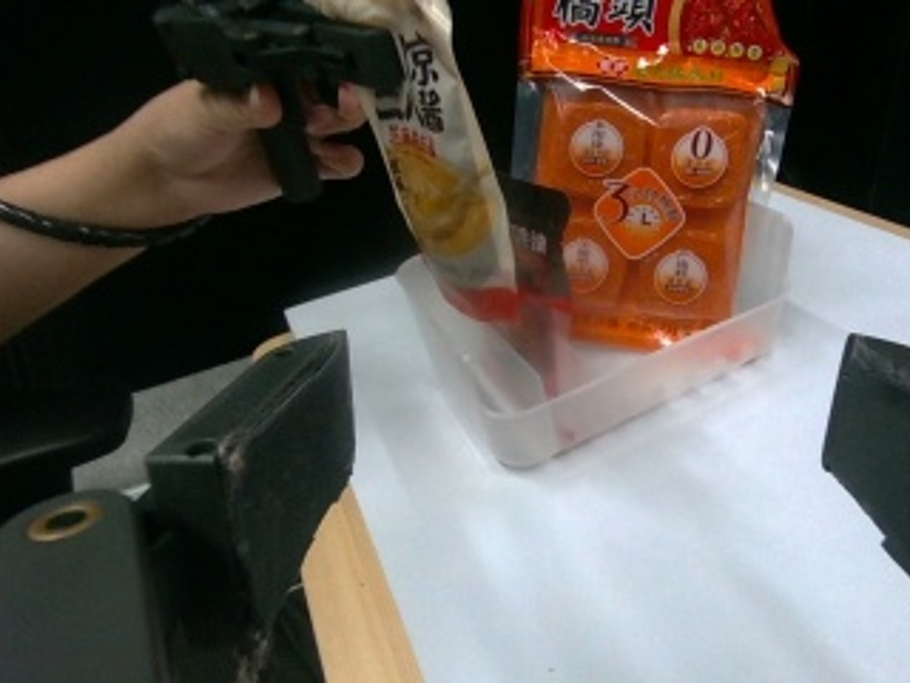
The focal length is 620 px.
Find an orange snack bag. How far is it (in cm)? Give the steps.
Location: (655, 78)
Endpoints: (516, 162), (769, 179)
Size in the image = sqrt((769 - 516)**2 + (179 - 162)**2) = 254 px
True size ~ 17.1 cm
Distance from the camera = focal length * true size / size in the image = 620 * 17.1 / 254 = 41.7 cm
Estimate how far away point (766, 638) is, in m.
0.269
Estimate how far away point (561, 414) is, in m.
0.350
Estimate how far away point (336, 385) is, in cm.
8.2
